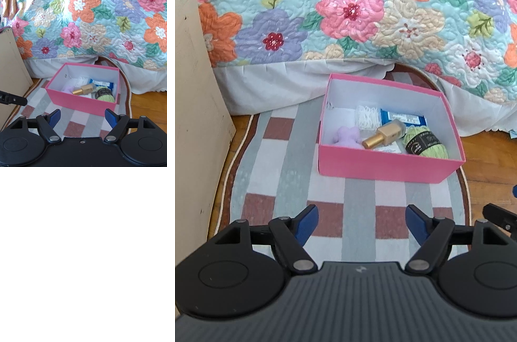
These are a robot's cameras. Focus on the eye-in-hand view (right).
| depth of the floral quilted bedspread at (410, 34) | 35.2cm |
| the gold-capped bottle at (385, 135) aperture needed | 4.4cm |
